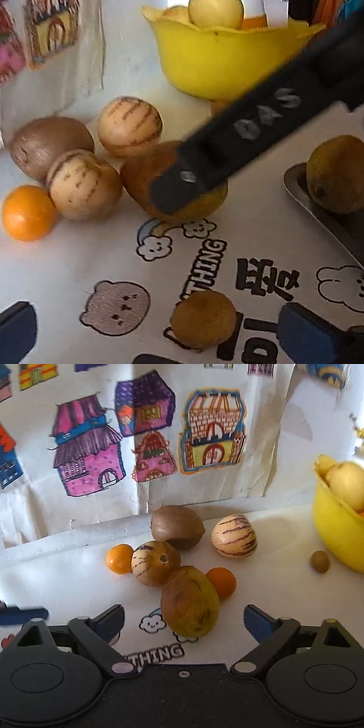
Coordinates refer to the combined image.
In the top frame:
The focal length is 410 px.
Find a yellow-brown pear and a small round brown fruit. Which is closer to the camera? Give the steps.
Yellow-brown pear: pixel (340, 174), depth ~ 24.5 cm
Small round brown fruit: pixel (204, 319), depth ~ 17.4 cm
Compare the depths: 17.4 < 24.5
Closer to the camera: small round brown fruit
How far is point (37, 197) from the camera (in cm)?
24.0
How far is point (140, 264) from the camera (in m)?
0.232
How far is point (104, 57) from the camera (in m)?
0.417
